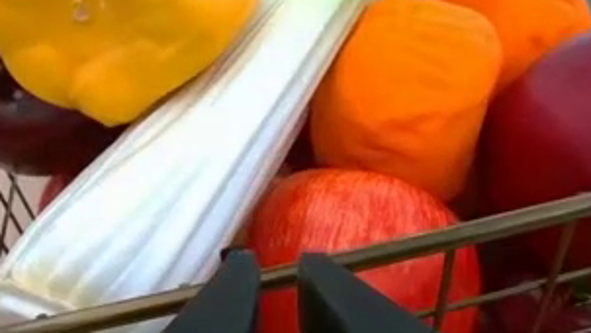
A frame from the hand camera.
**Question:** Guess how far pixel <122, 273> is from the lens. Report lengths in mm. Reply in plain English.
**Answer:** Close to 138 mm.

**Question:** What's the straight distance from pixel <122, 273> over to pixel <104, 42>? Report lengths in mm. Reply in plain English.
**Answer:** About 72 mm apart.

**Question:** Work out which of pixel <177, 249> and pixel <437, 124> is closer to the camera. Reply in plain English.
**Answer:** Pixel <177, 249>, by the look of it.

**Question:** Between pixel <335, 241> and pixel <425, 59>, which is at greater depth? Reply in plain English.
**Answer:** Pixel <425, 59>, it's more distant.

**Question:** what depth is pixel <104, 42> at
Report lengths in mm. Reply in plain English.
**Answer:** 176 mm, roughly.

